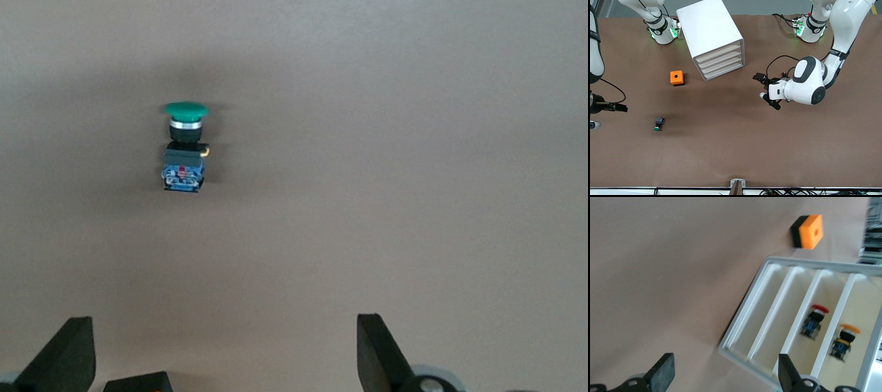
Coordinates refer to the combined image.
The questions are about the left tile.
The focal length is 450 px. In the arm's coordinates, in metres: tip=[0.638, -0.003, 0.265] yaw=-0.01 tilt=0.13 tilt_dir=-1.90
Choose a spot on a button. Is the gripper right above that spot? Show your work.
Button: pixel (186, 112)
Going straight down, the gripper lands at: (253, 153)
Offset right in the image ≈ -0.056 m
Offset up in the image ≈ 0.044 m
Image right, in the arm's axes = (cos(yaw), sin(yaw)) = (cos(-0.01), sin(-0.01)) = (1.000, -0.010)
Image up, in the arm's axes = (-sin(yaw), cos(yaw)) = (0.010, 1.000)
Move = offset right × image right + offset up × image up = -0.056 × (1.000, -0.010) + 0.044 × (0.010, 1.000) = (-0.056, 0.045) m
New position = tip + move = (0.638, -0.003) + (-0.056, 0.045) = (0.582, 0.042) m
Distance to move = √((-0.056)² + 0.045²) = 0.072 m
Lined up (within 0.02 m)? 0.072 ≥ 0.02, so no
